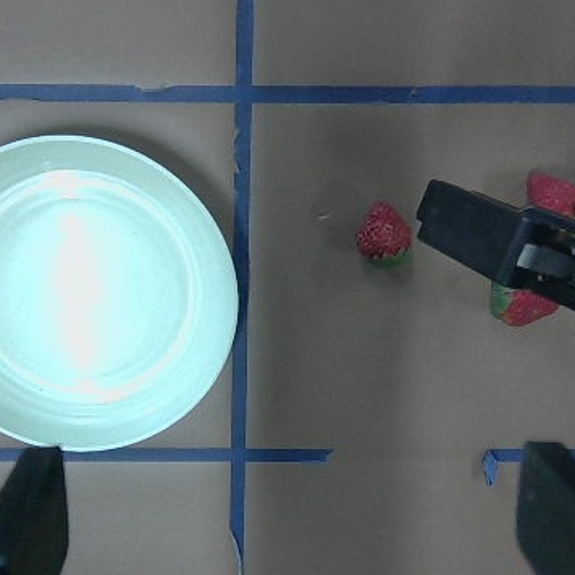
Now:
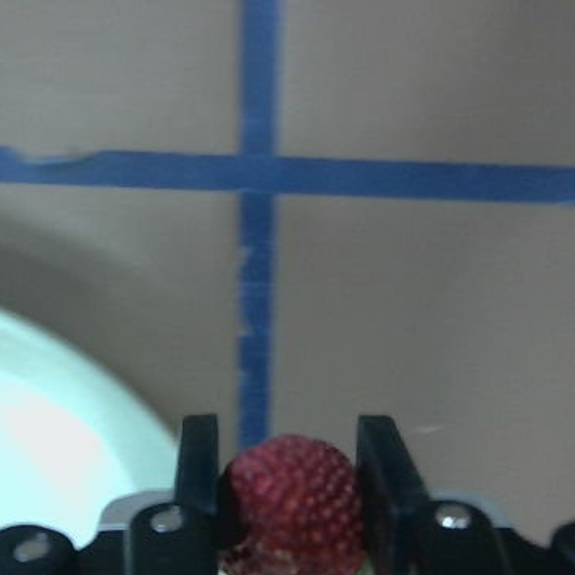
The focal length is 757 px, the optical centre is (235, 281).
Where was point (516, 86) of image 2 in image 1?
[348, 52]
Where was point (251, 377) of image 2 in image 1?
[241, 192]
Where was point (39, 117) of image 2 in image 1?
[146, 71]
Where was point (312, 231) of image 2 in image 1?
[266, 119]
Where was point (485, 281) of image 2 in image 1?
[343, 140]
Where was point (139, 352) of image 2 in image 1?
[189, 182]
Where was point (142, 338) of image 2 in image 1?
[191, 174]
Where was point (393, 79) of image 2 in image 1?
[297, 51]
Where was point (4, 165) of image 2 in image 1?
[129, 93]
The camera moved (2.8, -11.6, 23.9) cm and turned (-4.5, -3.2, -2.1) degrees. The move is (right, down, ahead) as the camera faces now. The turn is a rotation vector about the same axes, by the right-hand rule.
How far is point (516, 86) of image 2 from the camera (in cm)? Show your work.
Match in image 1: (348, 52)
Lens distortion: small
With the camera's turn undone = (348, 52) rotated by (4.5, 3.2, 2.1) degrees = (405, -12)
Shift in x = 405 − 516 = -111 px
Pixels from centre = 405 − 235 = 170 px
Depth = (focal length × move right − pixels from centre × move ahead) / shift = (757 × 2.8 − 170 × 23.9) / (-111) = (2119.6 − 4063) / (-111) = -1943.4 / (-111) = 17.5 cm
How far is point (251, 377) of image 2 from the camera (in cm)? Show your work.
Match in image 1: (241, 192)
Lens distortion: small
With the camera's turn undone = (241, 192) rotated by (4.5, 3.2, 2.1) degrees = (288, 132)
Shift in y = 132 − 377 = -245 px
Pixels from centre = 132 − 281 = -149 px
Depth = (focal length × move down − pixels from centre × move ahead) / shift = (757 × (-11.6) − (-149) × 23.9) / (-245) = (-8781.2 − (-3561.1)) / (-245) = -5220.1 / (-245) = 21.3 cm
